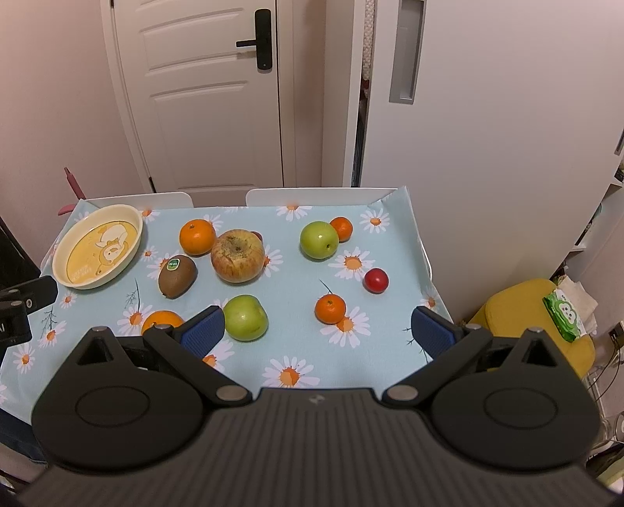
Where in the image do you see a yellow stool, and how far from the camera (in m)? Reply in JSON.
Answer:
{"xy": [534, 312], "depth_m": 0.695}

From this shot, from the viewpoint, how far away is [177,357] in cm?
6.9

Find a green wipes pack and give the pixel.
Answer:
(565, 314)

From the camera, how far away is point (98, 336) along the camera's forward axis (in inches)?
2.71

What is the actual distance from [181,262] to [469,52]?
0.584 meters

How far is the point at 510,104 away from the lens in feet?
1.455

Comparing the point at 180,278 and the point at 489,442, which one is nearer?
the point at 489,442

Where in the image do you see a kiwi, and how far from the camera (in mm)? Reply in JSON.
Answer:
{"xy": [177, 276], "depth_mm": 364}

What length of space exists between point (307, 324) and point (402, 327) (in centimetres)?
12.1

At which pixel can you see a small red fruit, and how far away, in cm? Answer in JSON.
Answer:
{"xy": [376, 280], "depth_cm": 37.9}

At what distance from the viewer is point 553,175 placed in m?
0.559

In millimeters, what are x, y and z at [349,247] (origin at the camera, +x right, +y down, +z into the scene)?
(54, 12, 454)

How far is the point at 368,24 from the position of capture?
366mm

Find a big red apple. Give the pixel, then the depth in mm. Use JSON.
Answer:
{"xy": [238, 255], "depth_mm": 364}

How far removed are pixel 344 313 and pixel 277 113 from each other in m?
1.138

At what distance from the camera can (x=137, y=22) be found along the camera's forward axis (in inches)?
33.28

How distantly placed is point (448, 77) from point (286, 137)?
3.297 ft

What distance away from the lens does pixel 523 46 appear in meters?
0.351

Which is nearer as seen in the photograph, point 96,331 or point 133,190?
point 96,331

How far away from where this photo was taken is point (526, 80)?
1.316ft

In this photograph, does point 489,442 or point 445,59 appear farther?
point 445,59

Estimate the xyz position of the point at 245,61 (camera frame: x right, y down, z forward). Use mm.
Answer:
(-296, -765, 1060)
